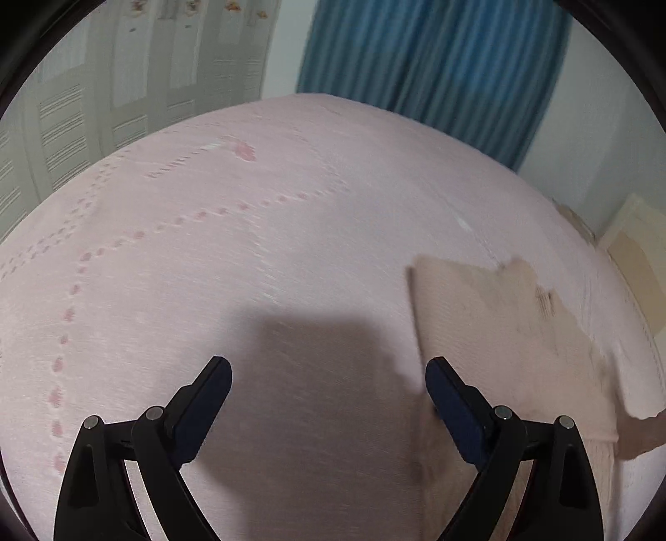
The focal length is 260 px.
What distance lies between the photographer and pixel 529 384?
0.172 meters

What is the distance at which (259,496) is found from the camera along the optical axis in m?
0.101

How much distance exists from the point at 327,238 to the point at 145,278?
0.176m

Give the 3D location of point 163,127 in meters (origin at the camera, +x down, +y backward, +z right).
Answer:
(-0.923, -1.010, -0.944)

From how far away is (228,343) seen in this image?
0.159 meters

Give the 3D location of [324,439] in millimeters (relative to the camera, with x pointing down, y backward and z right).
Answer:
(88, -132, -3)

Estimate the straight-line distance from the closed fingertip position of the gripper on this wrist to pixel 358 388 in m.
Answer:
0.045

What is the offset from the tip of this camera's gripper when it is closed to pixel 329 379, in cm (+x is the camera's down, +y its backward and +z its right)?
(2.4, -2.9, 0.1)

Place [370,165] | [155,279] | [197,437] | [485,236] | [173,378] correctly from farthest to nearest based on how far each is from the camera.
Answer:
[370,165], [485,236], [155,279], [173,378], [197,437]

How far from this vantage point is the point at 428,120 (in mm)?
1467

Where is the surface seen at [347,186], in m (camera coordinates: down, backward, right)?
(-0.146, -0.343, 0.025)

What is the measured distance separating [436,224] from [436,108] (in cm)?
170.3

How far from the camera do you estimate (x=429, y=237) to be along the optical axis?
30.1cm

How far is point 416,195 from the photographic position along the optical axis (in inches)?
14.94

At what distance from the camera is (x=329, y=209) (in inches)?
11.43

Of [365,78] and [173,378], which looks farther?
[365,78]

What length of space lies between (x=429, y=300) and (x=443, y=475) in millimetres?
140

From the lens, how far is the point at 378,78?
4.493 feet

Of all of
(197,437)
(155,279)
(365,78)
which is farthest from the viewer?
(365,78)

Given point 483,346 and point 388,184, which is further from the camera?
point 388,184

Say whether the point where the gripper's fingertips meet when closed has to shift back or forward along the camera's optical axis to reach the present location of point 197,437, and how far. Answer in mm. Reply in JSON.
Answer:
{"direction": "back", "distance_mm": 61}

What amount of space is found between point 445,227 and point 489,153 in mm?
1817

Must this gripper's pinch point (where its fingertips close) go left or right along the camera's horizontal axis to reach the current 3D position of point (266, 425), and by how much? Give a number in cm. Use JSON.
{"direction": "left", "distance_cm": 3.6}

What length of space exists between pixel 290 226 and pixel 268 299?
97 millimetres

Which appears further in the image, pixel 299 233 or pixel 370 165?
pixel 370 165

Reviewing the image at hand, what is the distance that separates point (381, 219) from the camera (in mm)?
301

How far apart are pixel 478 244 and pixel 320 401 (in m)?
0.318
